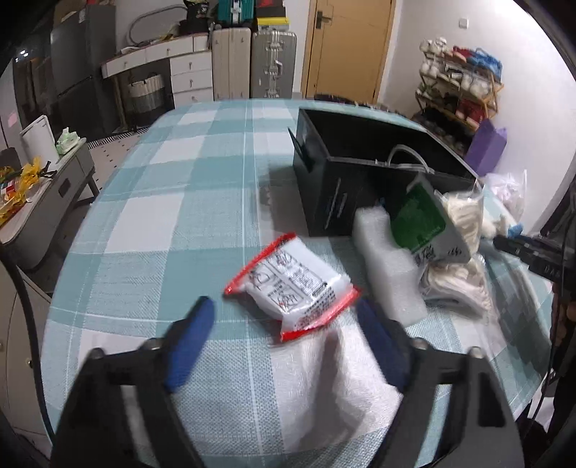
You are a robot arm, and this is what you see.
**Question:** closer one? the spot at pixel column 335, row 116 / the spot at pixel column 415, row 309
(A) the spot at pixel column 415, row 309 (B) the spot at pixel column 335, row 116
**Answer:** A

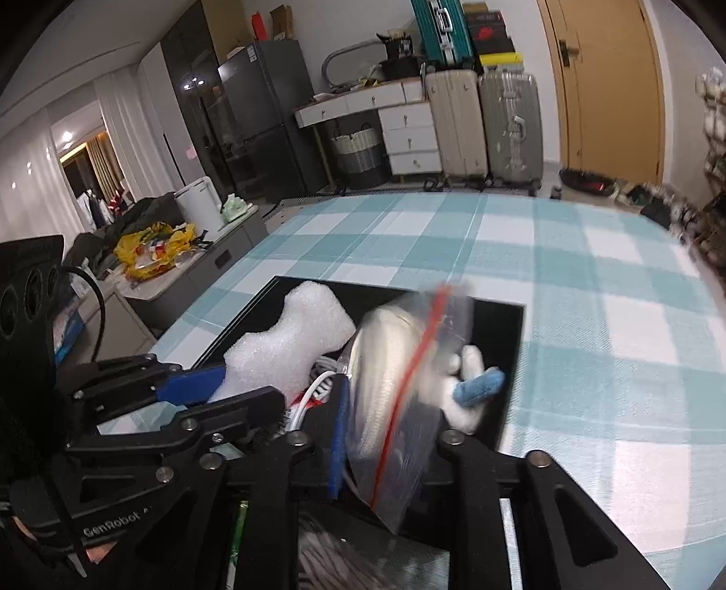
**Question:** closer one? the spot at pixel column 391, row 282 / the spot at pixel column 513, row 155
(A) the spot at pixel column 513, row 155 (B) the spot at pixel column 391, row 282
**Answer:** B

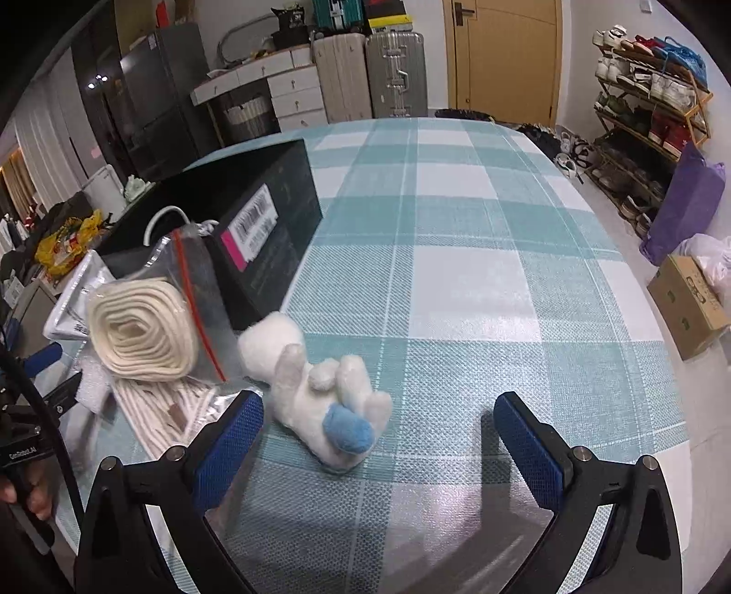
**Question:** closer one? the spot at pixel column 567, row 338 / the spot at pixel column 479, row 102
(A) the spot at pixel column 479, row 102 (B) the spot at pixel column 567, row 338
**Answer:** B

